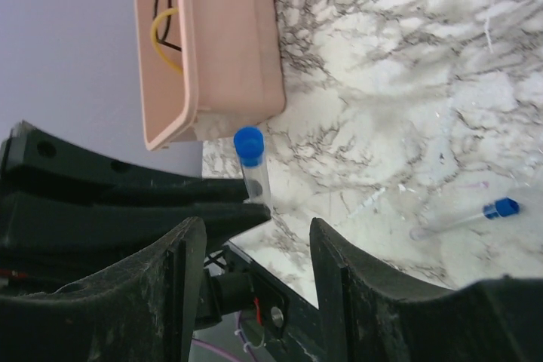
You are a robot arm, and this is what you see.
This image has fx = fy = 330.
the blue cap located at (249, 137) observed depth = 14 centimeters.
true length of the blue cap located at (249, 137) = 2 centimeters.
